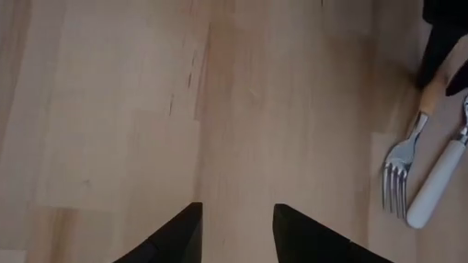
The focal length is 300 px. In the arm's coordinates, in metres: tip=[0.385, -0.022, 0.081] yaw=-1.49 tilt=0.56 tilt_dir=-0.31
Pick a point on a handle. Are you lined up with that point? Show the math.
Handle: at (429, 194)
Going straight down, the gripper lands at: (200, 219)
Gap right in the image: about 0.186 m
Gap up in the image: about 0.020 m
Image right, in the arm's axes = (cos(yaw), sin(yaw)) = (cos(-1.49), sin(-1.49)) = (0.081, -0.997)
Image up, in the arm's axes = (-sin(yaw), cos(yaw)) = (0.997, 0.081)
Move = gap right * image right + gap up * image up = 0.186 * (0.081, -0.997) + 0.020 * (0.997, 0.081) = (0.035, -0.184) m
Goal = tip + move = (0.385, -0.022) + (0.035, -0.184) = (0.420, -0.206) m
Distance to move = sqrt(0.035^2 + (-0.184)^2) = 0.187 m
Lined up (within 0.02 m)? 0.187 >= 0.02, so no
